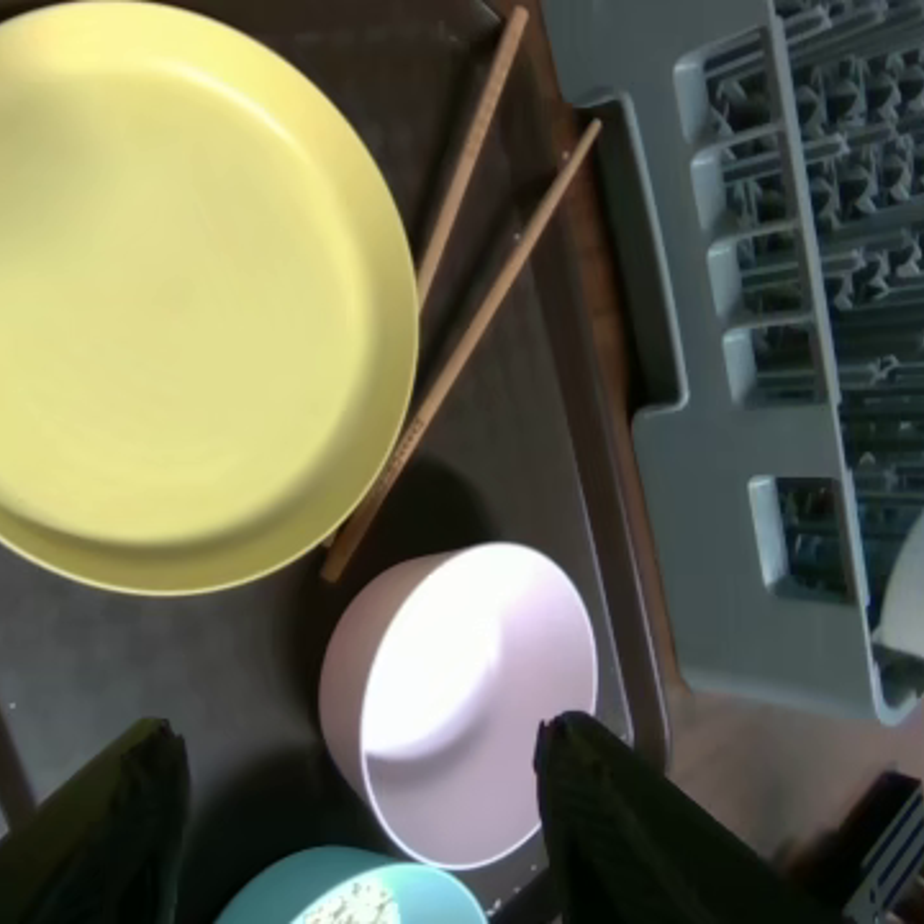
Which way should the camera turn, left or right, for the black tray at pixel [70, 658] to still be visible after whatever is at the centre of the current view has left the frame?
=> left
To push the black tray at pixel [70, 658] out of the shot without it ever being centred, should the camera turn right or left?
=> right
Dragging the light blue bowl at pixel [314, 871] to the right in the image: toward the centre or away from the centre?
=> toward the centre
